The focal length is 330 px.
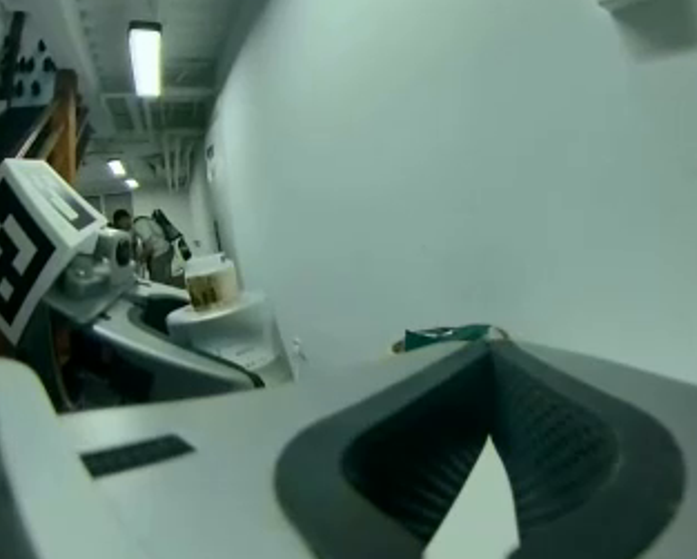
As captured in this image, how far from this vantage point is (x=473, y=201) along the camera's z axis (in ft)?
1.852

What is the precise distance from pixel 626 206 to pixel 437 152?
15.00 inches

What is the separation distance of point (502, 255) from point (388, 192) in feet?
1.152

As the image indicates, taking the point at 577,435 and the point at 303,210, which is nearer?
the point at 577,435

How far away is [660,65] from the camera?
8.58 inches

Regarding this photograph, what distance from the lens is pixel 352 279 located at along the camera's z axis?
1096 millimetres

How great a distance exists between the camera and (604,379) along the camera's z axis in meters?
0.072

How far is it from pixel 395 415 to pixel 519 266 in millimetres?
513

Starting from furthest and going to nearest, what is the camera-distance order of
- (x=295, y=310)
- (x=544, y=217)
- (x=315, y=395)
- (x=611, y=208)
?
1. (x=295, y=310)
2. (x=544, y=217)
3. (x=611, y=208)
4. (x=315, y=395)

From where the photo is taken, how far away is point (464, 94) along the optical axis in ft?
1.664

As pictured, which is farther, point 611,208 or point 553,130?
point 553,130

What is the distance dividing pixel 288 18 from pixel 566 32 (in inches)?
49.43

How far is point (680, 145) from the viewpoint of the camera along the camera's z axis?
9.29 inches

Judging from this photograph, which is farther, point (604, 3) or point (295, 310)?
point (295, 310)

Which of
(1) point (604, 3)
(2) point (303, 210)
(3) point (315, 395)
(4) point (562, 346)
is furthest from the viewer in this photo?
(2) point (303, 210)

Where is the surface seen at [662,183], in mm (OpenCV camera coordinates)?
(366, -94, 272)

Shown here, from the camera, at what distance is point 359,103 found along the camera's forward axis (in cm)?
82.0

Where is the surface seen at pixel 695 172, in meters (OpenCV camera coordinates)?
(0.384, -0.097, 0.231)

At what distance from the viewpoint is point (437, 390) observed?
3.57 inches

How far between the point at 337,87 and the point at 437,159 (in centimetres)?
48.4

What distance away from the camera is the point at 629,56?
0.246 meters

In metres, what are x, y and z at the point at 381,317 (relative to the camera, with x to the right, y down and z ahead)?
(0.091, 0.108, 0.997)

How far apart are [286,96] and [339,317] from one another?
0.882 metres
